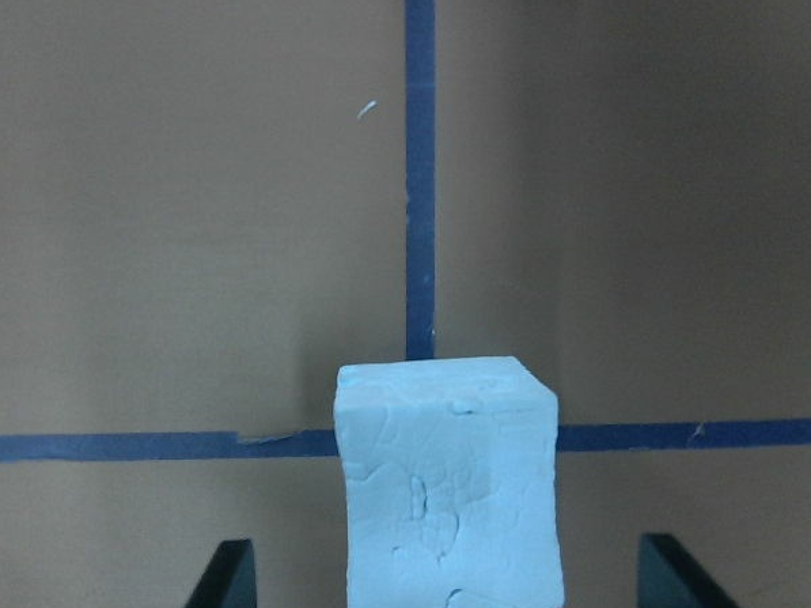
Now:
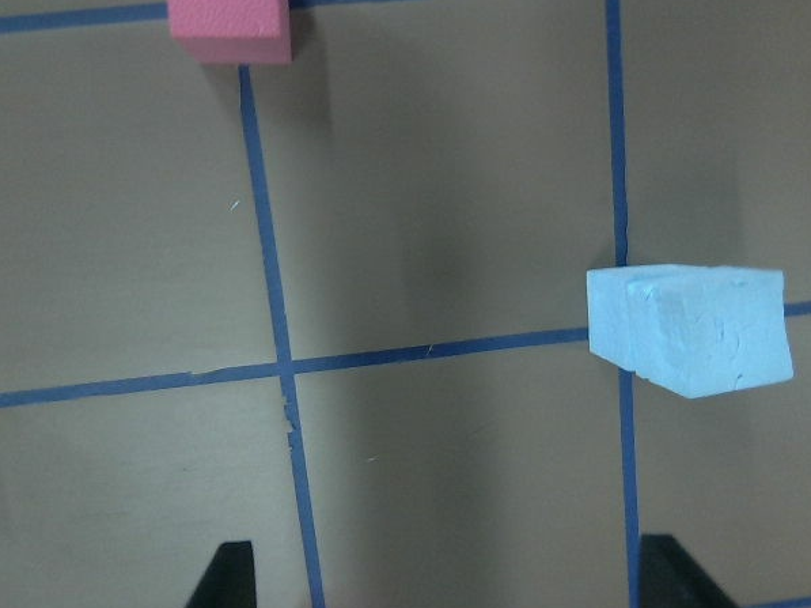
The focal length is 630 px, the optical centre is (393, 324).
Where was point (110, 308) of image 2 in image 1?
[95, 290]
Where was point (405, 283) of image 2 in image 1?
[671, 298]
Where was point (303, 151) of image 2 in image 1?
[511, 14]
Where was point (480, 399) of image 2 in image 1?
[775, 531]
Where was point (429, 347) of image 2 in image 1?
[698, 426]
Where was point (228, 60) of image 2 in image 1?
out of view
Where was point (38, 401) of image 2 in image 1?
out of view
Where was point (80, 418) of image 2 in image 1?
[18, 497]
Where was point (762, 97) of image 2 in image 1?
out of view
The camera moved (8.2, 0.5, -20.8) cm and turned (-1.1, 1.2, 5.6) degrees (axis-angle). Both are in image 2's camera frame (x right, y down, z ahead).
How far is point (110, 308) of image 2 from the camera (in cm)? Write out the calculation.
In image 1: (95, 290)
Lens distortion: small
With the camera's turn undone = (95, 290) rotated by (1.1, -1.2, -5.6) degrees = (76, 308)
Parallax in x = 76 - 110 = -34 px
Pixels from centre = 76 - 393 = -317 px
Depth = (focal length * move right - pixels from centre * move ahead) / parallax = (630 * 8.2 - (-317) * (-20.8)) / (-34) = (5166 - 6593.6) / (-34) = -1427.6 / (-34) = 42.0 cm
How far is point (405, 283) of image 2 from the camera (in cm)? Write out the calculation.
In image 1: (671, 298)
Lens distortion: small
With the camera's turn undone = (671, 298) rotated by (1.1, -1.2, -5.6) degrees = (651, 260)
Parallax in x = 651 - 405 = 246 px
Pixels from centre = 651 - 393 = 258 px
Depth = (focal length * move right - pixels from centre * move ahead) / parallax = (630 * 8.2 - 258 * (-20.8)) / 246 = (5166 - (-5366.4)) / 246 = 10532.4 / 246 = 42.8 cm
